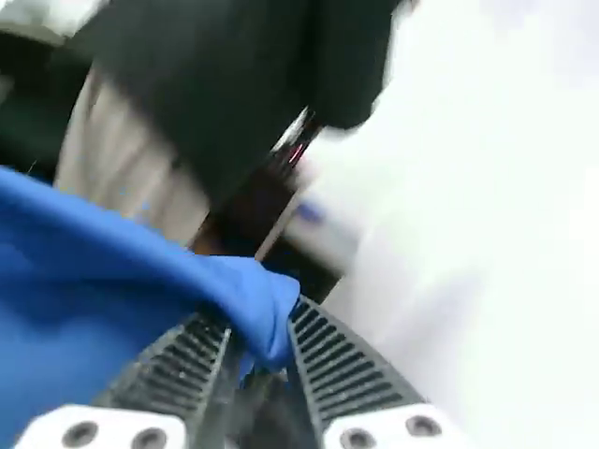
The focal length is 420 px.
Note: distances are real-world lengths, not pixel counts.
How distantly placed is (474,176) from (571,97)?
30.5 centimetres

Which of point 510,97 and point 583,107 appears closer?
point 583,107

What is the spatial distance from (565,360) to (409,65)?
105.5 cm

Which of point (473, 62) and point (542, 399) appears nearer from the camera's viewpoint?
point (542, 399)

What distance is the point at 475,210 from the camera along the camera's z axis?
1.183 m

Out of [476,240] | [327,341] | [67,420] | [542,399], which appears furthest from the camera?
[476,240]

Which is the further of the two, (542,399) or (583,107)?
(583,107)

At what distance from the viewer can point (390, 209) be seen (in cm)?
145.9

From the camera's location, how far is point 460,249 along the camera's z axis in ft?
3.812

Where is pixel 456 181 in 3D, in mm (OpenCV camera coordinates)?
(490, -114, 1286)

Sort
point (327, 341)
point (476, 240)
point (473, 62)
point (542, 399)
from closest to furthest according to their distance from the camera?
point (327, 341) < point (542, 399) < point (476, 240) < point (473, 62)

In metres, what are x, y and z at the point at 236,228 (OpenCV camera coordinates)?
(-0.162, 0.028, 1.189)

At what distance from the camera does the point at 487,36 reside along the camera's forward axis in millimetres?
1347

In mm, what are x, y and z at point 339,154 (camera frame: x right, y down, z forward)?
(170, -241, 1595)

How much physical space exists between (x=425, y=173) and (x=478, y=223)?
300mm

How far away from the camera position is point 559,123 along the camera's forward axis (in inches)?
43.12

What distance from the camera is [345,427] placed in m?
0.073

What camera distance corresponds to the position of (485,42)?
1.349 m

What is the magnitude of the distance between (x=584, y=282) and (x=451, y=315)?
31.5cm

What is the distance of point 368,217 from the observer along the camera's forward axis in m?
1.518

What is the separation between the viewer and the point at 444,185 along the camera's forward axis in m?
1.320

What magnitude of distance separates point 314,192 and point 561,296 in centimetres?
93.5

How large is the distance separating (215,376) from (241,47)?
0.618m
